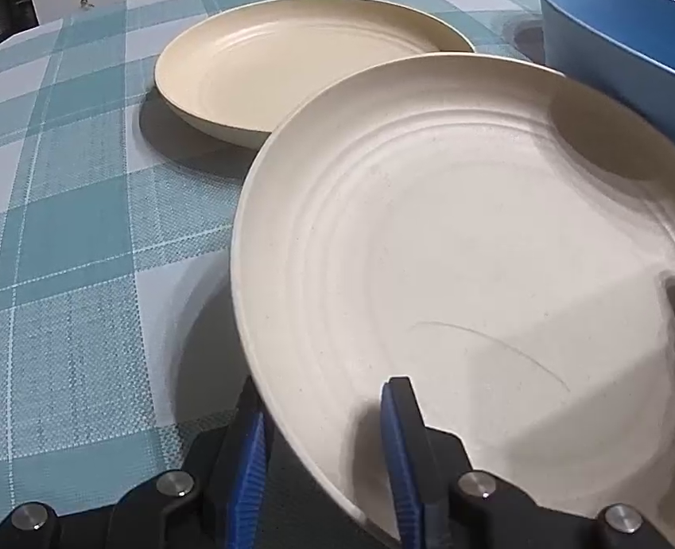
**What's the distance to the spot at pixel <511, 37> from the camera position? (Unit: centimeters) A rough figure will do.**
Maybe 42 cm.

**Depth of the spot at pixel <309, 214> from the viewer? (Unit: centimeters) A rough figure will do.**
Somewhere near 17 cm.

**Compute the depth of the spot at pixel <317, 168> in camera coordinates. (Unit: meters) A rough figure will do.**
I'd estimate 0.18 m.

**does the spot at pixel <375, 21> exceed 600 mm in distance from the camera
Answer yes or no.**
No.

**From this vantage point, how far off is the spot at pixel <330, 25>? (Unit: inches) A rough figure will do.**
Estimated at 15 in.

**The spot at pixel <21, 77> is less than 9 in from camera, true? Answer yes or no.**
No.

